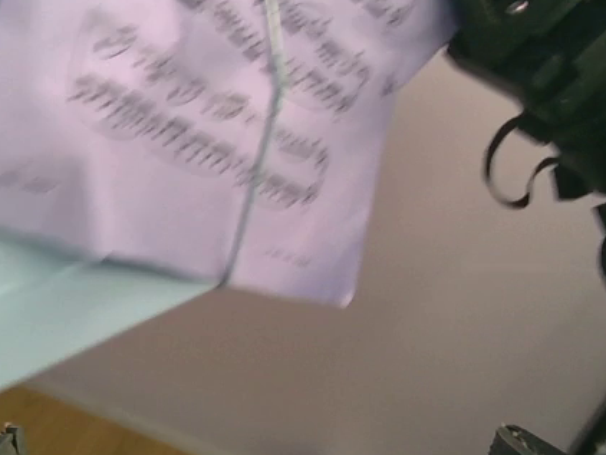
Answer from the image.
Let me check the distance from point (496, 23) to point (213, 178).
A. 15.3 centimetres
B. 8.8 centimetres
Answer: A
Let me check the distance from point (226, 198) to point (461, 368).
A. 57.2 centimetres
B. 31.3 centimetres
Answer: A
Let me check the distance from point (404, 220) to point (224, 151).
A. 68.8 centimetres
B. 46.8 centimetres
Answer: B
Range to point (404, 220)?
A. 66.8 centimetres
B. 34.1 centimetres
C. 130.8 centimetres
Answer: A
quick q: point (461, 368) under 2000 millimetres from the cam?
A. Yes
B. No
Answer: A
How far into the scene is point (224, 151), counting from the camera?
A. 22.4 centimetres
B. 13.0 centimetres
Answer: A
